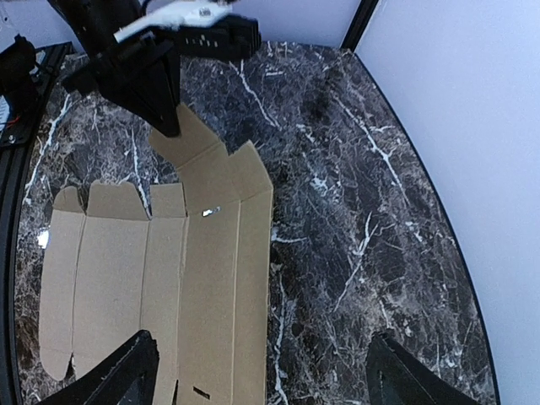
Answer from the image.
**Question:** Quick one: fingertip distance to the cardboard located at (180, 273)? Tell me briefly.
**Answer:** Estimated at 249 millimetres.

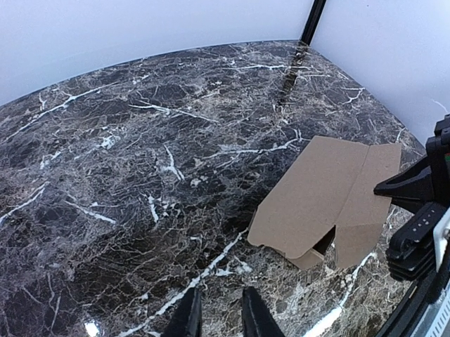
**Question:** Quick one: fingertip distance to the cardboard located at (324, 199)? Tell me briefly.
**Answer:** Estimated at 179 millimetres.

